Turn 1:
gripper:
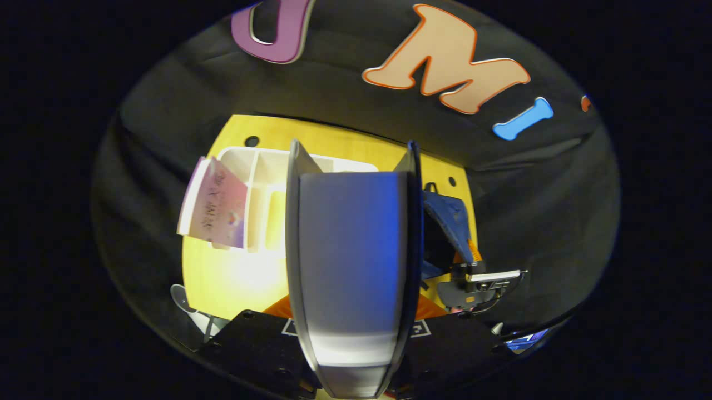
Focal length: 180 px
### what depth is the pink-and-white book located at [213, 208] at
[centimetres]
24.8

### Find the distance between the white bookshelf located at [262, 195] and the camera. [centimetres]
43.7

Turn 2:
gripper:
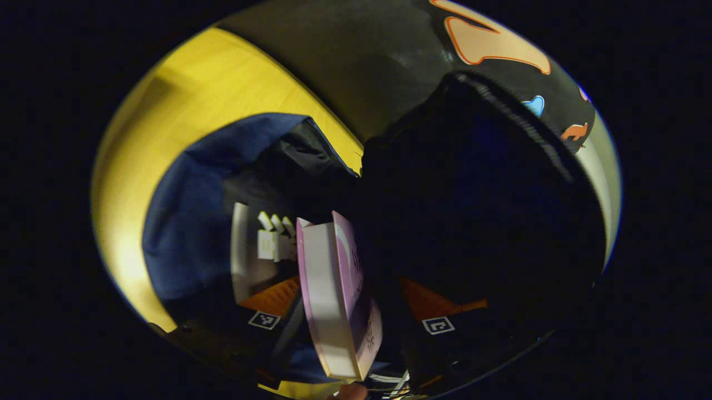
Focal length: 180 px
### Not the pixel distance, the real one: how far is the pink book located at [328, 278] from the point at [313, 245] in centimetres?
2.3

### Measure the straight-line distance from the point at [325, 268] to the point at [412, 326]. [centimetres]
5.7

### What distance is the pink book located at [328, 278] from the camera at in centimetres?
8.6

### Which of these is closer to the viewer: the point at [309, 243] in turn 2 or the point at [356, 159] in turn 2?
point at [309, 243] in turn 2

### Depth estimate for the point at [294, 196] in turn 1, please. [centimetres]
7.2

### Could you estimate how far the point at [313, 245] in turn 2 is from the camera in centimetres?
9.6

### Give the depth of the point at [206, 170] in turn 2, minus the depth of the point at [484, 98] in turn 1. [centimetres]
-16.7

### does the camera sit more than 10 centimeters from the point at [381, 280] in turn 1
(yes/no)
No

